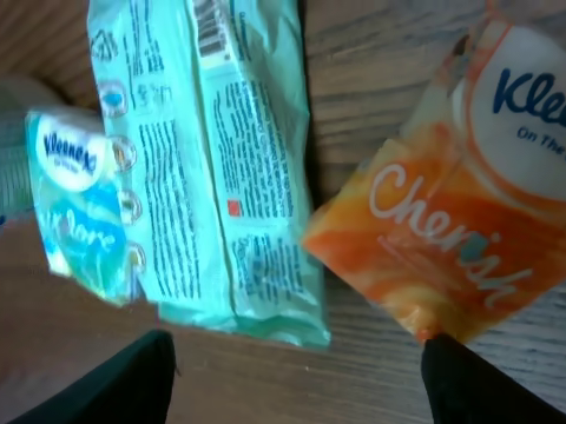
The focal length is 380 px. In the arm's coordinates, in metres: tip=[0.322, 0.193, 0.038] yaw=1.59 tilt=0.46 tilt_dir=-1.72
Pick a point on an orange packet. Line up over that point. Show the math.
Orange packet: at (526, 171)
Going straight down, the gripper lands at: (361, 269)
Error right in the image ≈ 0.042 m
Error up in the image ≈ 0.046 m
Image right, in the arm's axes = (cos(yaw), sin(yaw)) = (cos(1.59), sin(1.59)) = (-0.019, 1.000)
Image up, in the arm's axes = (-sin(yaw), cos(yaw)) = (-1.000, -0.019)
Move = error right × image right + error up × image up = 0.042 × (-0.019, 1.000) + 0.046 × (-1.000, -0.019) = (-0.047, 0.041) m
New position = tip + move = (0.322, 0.193) + (-0.047, 0.041) = (0.275, 0.234) m
Length of the move = √((-0.047)² + 0.041²) = 0.062 m
Already lined up (within 0.02 m)? 0.062 ≥ 0.02, so no
